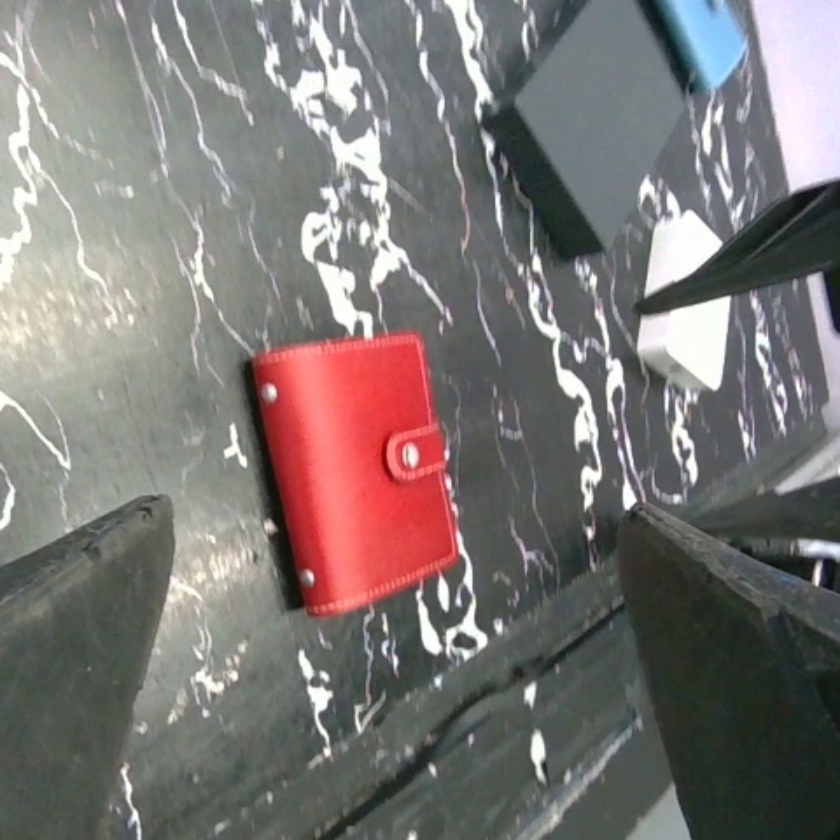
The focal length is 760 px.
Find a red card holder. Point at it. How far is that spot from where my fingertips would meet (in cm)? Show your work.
Where the fingertips would meet: at (392, 517), depth ≈ 14.9 cm
Red card holder: at (354, 433), depth ≈ 30.2 cm
Ahead = object depth - fingertip depth = 30.2 - 14.9 = 15.3 cm
Right of the fingertips ≈ -1.8 cm
Down from the fingertips ≈ -1.5 cm
Total distance = √(ahead² + right² + down²) = √(15.3² + (-1.8)² + (-1.5)²) = 15.5 cm
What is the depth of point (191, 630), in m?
0.27
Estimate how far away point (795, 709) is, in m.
0.08
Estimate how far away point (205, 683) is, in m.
0.28
